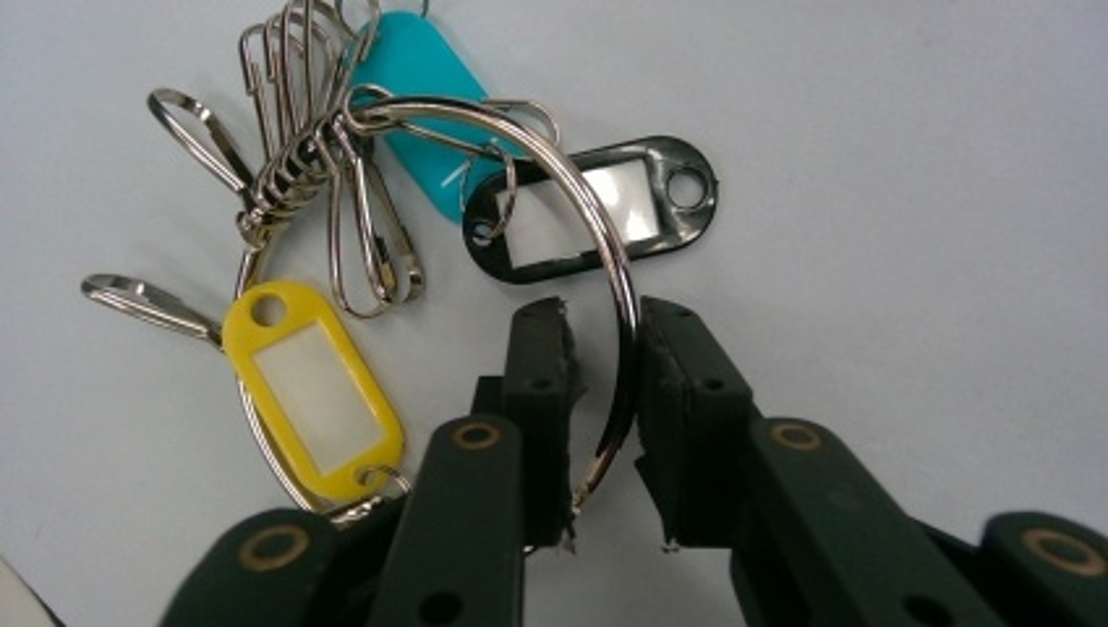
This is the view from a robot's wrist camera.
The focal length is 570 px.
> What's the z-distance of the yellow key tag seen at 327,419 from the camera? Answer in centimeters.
11.5 centimeters
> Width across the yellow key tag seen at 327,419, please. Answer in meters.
0.022 meters
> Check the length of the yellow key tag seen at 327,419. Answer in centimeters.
4.8 centimeters
